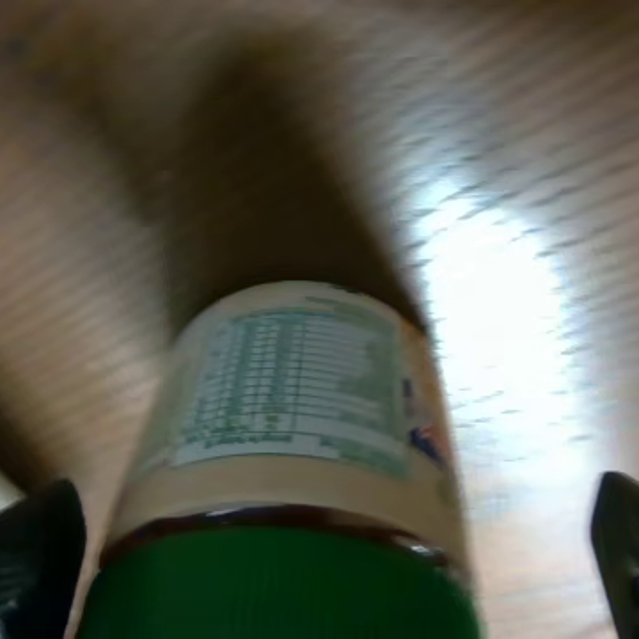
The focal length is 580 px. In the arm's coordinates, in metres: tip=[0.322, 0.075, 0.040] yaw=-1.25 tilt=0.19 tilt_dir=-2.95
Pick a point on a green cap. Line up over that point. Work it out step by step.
Green cap: at (252, 583)
Where the gripper would land: (334, 333)
Error right in the picture ≈ -0.009 m
Error up in the picture ≈ 0.013 m, after correcting for the viewing angle (in raw pixels, the point is below the landing spot)
Picture right, in the arm's axes = (cos(yaw), sin(yaw)) = (cos(-1.25), sin(-1.25)) = (0.315, -0.949)
Picture up, in the arm's axes = (-sin(yaw), cos(yaw)) = (0.949, 0.315)
Move = error right · picture right + error up · picture up = -0.009 · (0.315, -0.949) + 0.013 · (0.949, 0.315) = (0.010, 0.013) m
Target = tip + move = (0.322, 0.075) + (0.010, 0.013) = (0.332, 0.088) m
Length of the move = √(0.010² + 0.013²) = 0.016 m
Lined up already (within 0.02 m)? 0.016 < 0.02, so yes
